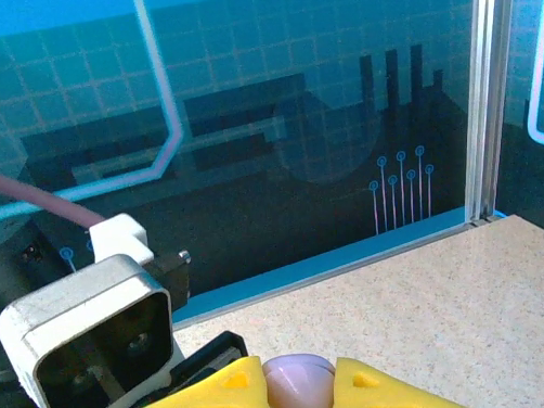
Estimate depth: the lilac earbud at pixel (298,400). A rough figure will do.
Answer:
roughly 8cm
Which is farther out, pixel (542,117) or pixel (432,211)?
Answer:
pixel (432,211)
How far is pixel (535,45) from where the picture was taken? A rough figure will do.
Answer:
roughly 61cm
Tell me how far into the scene pixel (416,65) sits, measured from the camera. A rough figure will do.
Answer:
roughly 66cm
Tell me the distance between the camera and pixel (122,42). A rough figure will do.
Answer:
roughly 54cm
